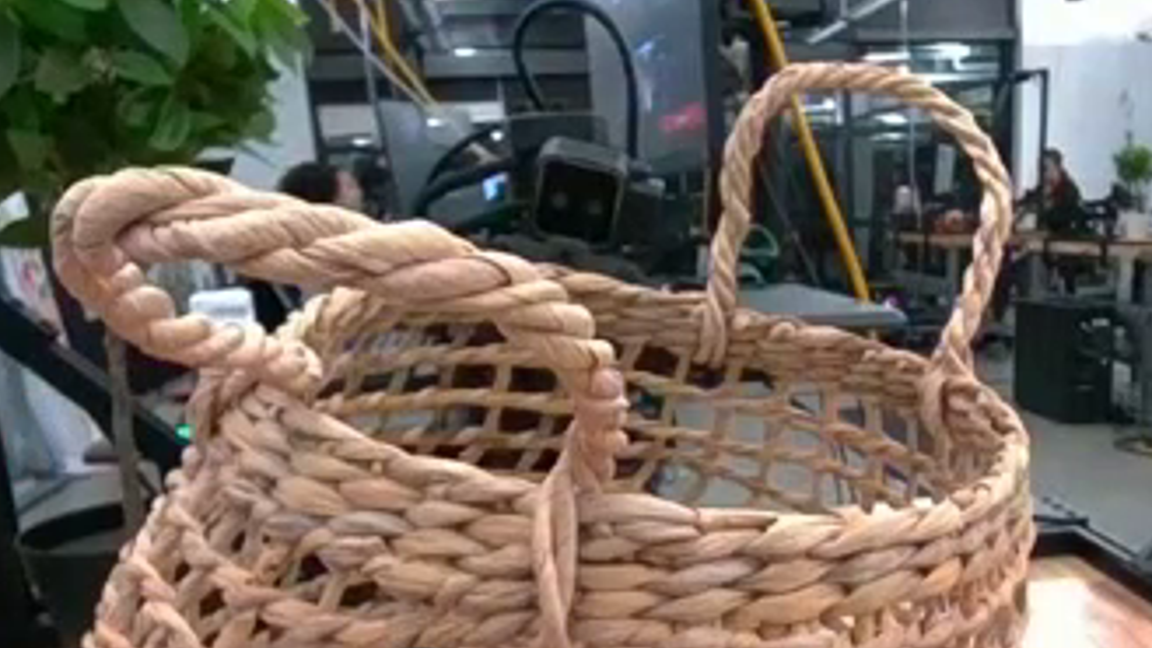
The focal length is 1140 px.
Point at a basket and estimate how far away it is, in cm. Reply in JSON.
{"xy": [723, 544], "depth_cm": 24.7}
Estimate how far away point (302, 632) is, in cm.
23.8
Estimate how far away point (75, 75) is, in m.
0.514
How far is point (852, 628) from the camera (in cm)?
26.5
